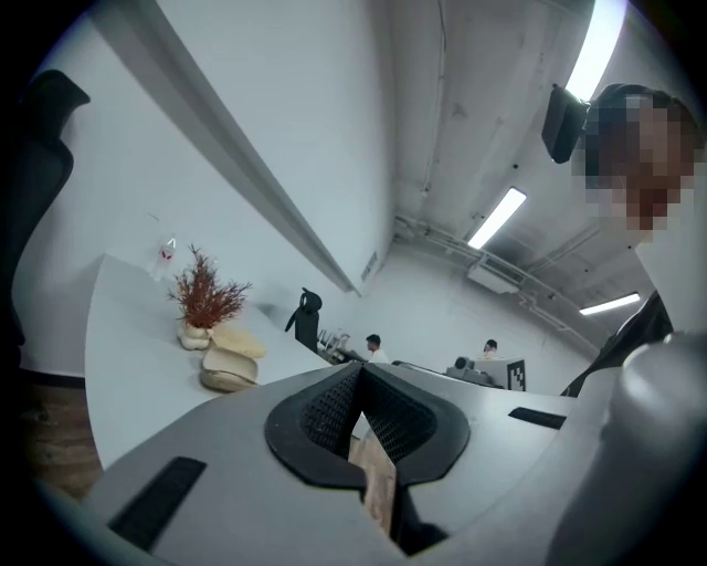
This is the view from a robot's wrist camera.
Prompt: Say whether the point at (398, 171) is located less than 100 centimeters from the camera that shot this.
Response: nope

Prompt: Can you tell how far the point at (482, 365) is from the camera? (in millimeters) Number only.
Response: 184

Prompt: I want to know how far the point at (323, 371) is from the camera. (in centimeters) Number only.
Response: 8.9

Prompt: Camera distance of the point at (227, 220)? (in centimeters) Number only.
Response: 74.1

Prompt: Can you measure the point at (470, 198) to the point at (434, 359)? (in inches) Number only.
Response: 115.2

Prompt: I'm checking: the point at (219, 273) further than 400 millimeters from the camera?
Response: yep

